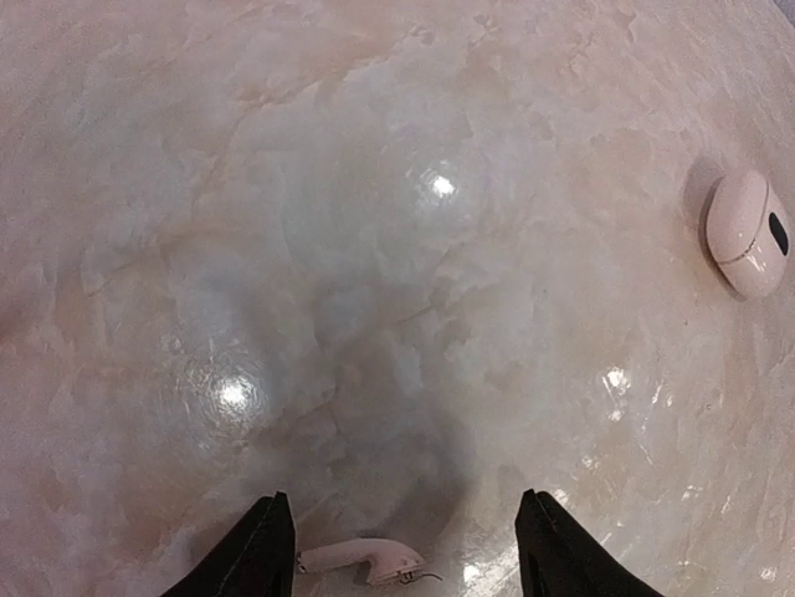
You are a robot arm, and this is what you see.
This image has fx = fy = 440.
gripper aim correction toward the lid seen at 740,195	Right: 0.133 m, up: 0.065 m.
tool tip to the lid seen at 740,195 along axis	0.073 m.
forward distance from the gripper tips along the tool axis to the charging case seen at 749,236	0.061 m.
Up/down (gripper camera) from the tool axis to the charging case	Up.
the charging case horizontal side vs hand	Right.
